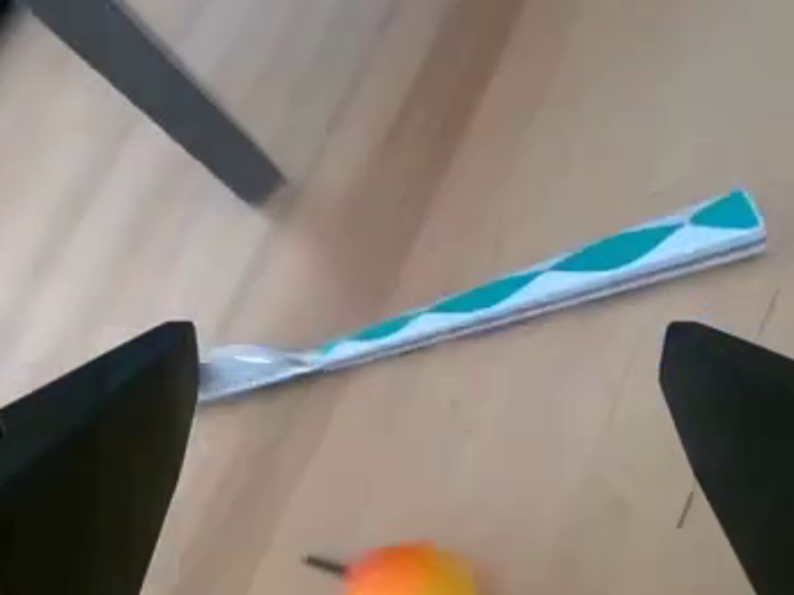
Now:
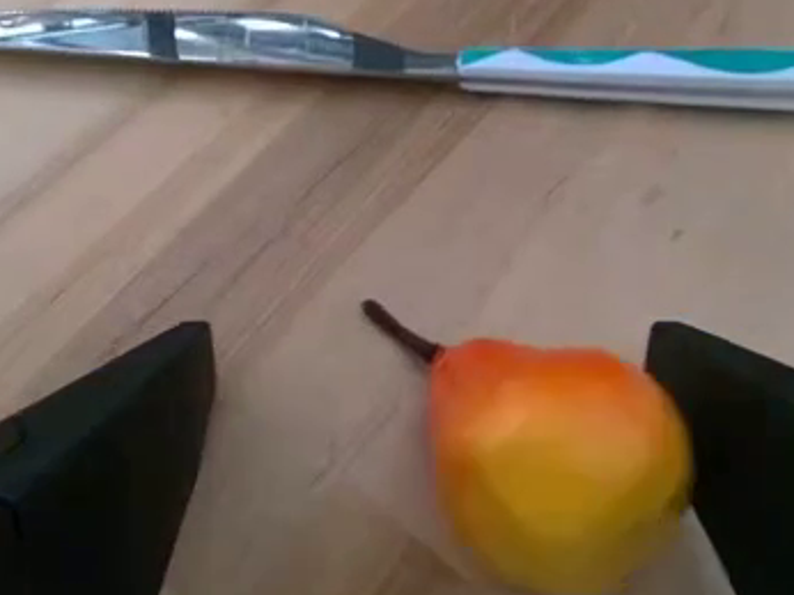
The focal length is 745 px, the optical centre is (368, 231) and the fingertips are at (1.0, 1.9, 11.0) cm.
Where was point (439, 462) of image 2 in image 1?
out of view
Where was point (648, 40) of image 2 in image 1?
[443, 284]
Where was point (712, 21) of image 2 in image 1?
[485, 251]
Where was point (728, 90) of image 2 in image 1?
[482, 321]
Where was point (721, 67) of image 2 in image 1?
[469, 309]
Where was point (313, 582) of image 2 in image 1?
out of view
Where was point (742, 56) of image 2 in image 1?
[482, 296]
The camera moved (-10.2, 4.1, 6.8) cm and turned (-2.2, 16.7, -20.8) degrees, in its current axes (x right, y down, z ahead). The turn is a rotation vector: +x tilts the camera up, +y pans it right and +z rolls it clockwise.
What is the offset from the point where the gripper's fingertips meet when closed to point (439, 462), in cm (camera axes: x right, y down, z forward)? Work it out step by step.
In image 1: out of view, so can't triangulate
Depth by eye: about 9.7 cm
Right of the camera = (x - centre x) * depth / focal length = (439 - 368) * 9.7 / 745 = 0.9 cm
Down from the camera = (y - centre y) * depth / focal length = (462 - 231) * 9.7 / 745 = 3.0 cm
Offset = (right, down, depth) - fingertips = (0.9, 3.0, 9.7) - (1.0, 1.9, 11.0) = (-0.1, 1.1, -1.3) cm
Between the fingers? yes
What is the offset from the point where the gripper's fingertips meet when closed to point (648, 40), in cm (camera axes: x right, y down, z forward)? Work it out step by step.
In image 1: (443, 284)
Lens distortion: small
With the camera's turn undone = (443, 284) rotated by (2.2, -16.7, 20.8) degrees = (210, 240)
Parallax in x = 210 - 648 = -438 px
Pixels from centre = 210 - 368 = -158 px
Depth = (focal length * move right - pixels from centre * move ahead) / parallax = (745 * (-10.2) - (-158) * 6.8) / (-438) = (-7599 - (-1074.4)) / (-438) = -6524.6 / (-438) = 14.9 cm
Right of the camera = (x - centre x) * depth / focal length = (648 - 368) * 14.9 / 745 = 5.6 cm
Down from the camera = (y - centre y) * depth / focal length = (40 - 231) * 14.9 / 745 = -3.8 cm
Offset = (right, down, depth) - fingertips = (5.6, -3.8, 14.9) - (1.0, 1.9, 11.0) = (4.6, -5.7, 3.9) cm
Between the fingers? no
